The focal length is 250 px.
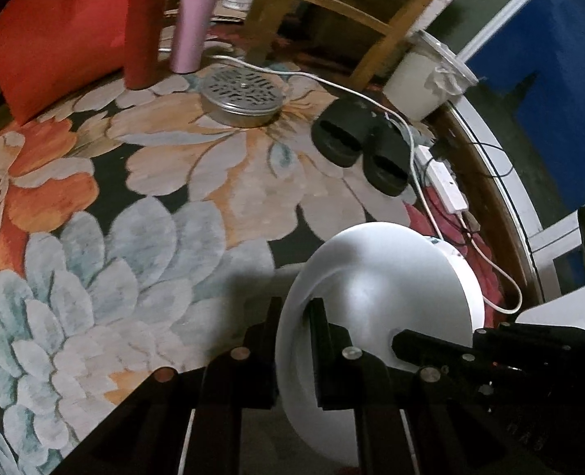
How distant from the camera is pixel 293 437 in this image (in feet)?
0.668

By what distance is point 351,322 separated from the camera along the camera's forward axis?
0.137 meters

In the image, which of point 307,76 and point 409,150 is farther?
point 307,76

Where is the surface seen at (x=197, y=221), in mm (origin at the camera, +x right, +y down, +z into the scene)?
(-107, -18, 270)

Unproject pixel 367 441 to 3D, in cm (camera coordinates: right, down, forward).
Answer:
(1.7, 4.7, 4.2)

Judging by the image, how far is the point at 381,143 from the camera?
1.337ft

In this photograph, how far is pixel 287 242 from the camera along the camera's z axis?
0.302 metres

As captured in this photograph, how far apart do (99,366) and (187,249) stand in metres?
0.158

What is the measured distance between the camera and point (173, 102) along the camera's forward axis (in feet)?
1.080

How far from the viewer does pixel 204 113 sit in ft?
1.118

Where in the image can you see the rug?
(138, 213)

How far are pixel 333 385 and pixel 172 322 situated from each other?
0.201 metres

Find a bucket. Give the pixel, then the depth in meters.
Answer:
(421, 83), 0.531 meters

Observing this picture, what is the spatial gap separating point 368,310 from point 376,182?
1.024ft

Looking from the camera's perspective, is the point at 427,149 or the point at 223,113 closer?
the point at 223,113

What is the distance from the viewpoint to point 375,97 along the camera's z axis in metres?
0.595

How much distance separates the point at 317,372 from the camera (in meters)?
0.072

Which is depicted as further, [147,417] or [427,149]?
[427,149]

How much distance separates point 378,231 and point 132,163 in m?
0.300
